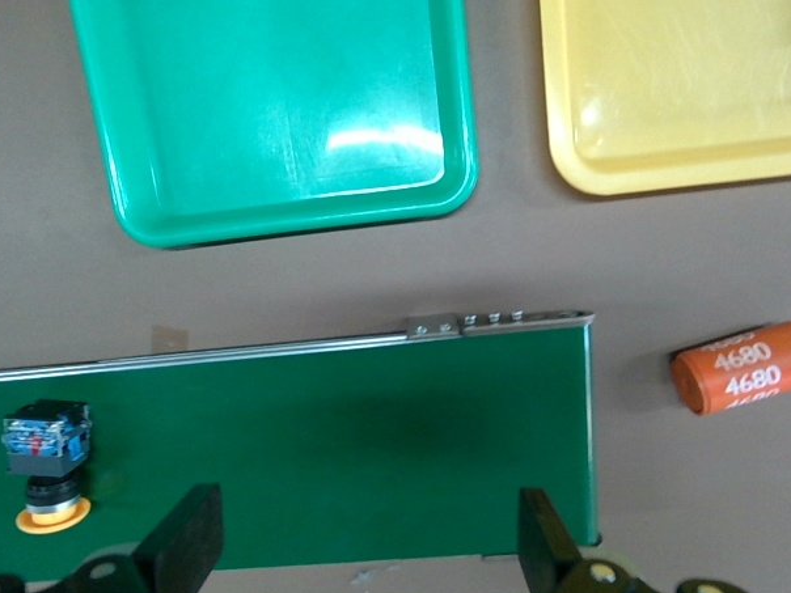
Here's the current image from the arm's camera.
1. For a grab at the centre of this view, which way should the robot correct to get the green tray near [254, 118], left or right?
Left.
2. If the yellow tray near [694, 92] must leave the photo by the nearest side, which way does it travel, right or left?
Right.
